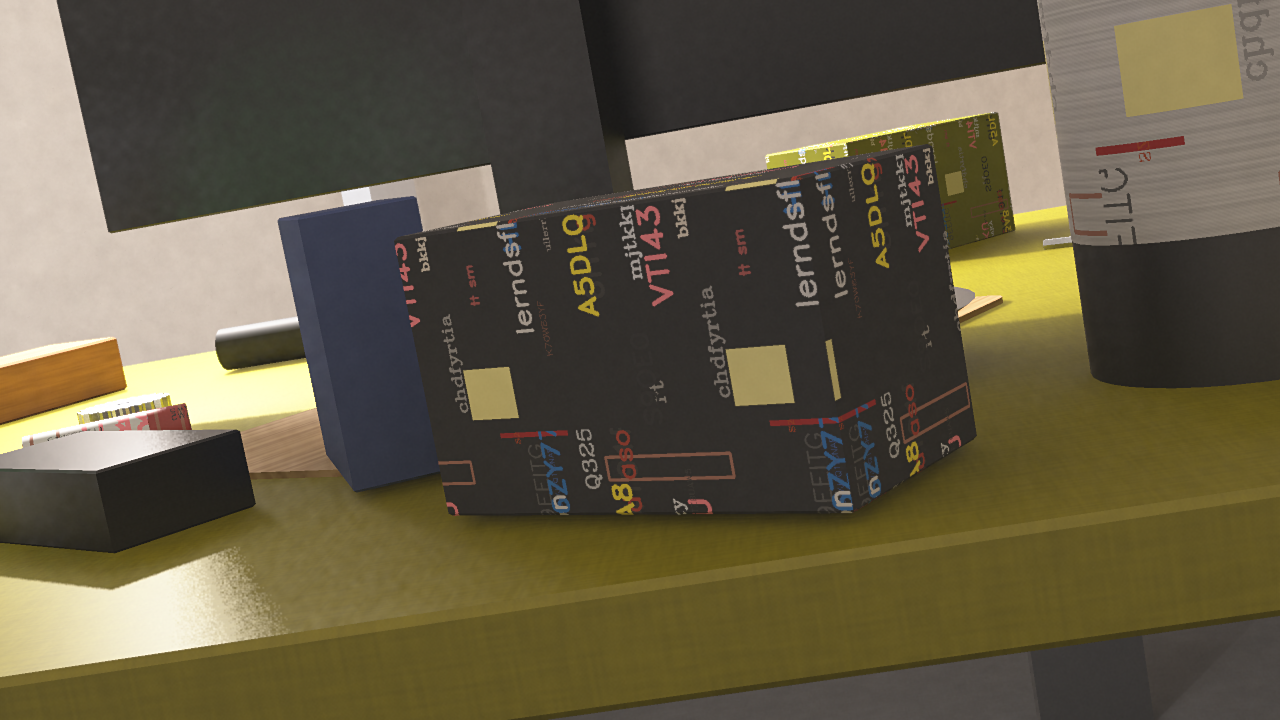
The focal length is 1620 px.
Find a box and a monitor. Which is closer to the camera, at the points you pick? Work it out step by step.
Box: pixel (695, 344), depth ≈ 37.3 cm
Monitor: pixel (474, 86), depth ≈ 74.2 cm
Depths: 37.3 < 74.2
Closer to the camera: box
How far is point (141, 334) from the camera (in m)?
3.98
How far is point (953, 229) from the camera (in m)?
0.91
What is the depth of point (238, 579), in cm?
41.4
